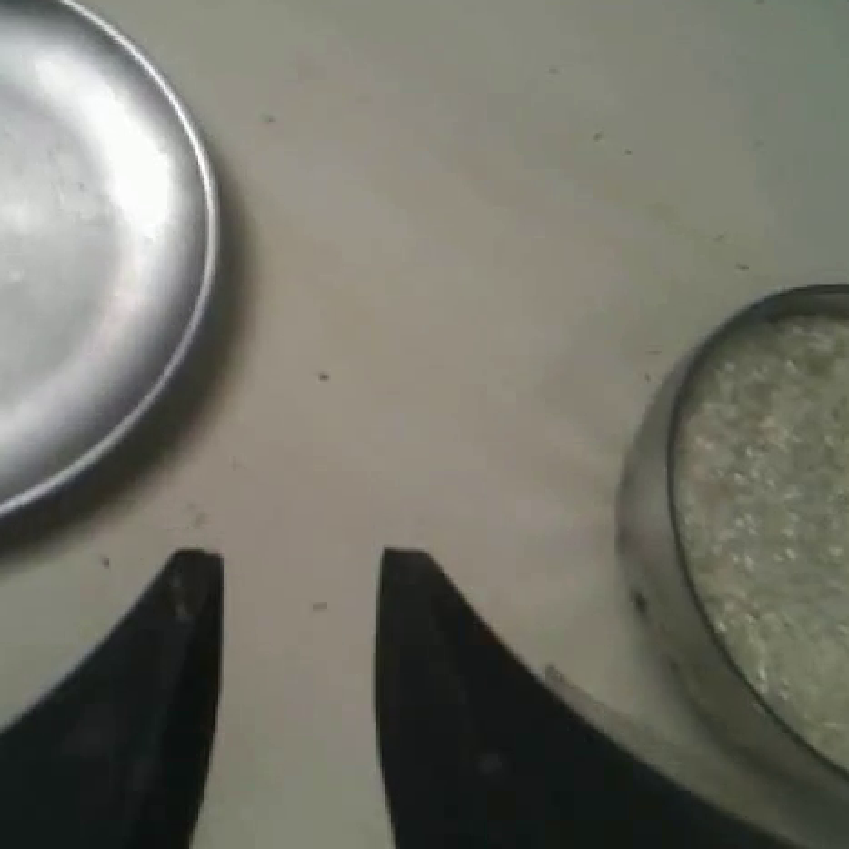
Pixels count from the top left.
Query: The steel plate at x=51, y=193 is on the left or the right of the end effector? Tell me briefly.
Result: left
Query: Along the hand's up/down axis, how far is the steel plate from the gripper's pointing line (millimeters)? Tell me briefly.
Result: I'd say 26mm up.
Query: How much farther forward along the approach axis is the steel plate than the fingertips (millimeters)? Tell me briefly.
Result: I'd say 190mm.
